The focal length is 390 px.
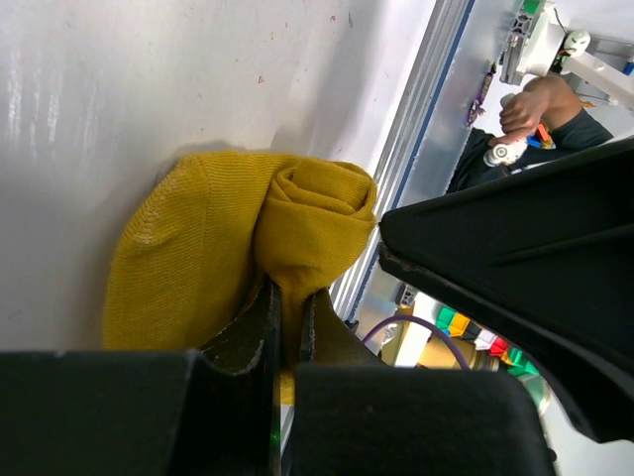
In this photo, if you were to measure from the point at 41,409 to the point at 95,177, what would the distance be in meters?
0.056

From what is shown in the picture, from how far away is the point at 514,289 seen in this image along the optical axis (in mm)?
114

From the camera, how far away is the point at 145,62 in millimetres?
75

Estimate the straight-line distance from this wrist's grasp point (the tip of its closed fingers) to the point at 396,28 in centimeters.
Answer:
13.7

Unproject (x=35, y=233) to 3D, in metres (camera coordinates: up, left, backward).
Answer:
(0.001, 0.051, -0.070)

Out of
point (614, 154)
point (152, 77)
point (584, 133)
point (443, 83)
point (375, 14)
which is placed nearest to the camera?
point (152, 77)

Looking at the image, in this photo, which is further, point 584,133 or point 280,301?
point 584,133

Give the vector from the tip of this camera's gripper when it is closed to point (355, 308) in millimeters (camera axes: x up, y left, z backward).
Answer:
(-48, -44, -223)

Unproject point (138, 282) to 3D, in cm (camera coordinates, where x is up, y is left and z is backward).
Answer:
(-1.0, 4.1, -8.9)

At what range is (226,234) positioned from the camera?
0.110 m

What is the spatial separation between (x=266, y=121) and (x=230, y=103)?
0.067 feet

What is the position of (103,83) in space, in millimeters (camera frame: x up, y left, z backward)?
(28, 38, -70)

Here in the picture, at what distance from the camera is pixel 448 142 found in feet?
1.634

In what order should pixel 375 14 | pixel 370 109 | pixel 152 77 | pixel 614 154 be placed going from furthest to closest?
pixel 370 109, pixel 375 14, pixel 614 154, pixel 152 77

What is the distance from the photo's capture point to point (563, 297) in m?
0.111

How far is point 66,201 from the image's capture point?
73 millimetres

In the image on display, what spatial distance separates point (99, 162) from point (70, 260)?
2.1 cm

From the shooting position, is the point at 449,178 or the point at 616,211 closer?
the point at 616,211

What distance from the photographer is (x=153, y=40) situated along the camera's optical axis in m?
0.075

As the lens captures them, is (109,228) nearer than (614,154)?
Yes

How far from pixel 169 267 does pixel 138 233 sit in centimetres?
1.3

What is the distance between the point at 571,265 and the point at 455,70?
0.289 meters

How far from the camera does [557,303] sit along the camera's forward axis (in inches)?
4.38

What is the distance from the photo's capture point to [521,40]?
0.783 metres

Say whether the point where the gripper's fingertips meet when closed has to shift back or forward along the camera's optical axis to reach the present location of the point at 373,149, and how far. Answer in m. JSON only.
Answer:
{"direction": "forward", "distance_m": 0.088}

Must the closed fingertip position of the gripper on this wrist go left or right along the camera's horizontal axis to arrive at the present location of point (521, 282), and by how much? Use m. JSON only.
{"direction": "right", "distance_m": 0.067}

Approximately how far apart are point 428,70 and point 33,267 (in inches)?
10.61
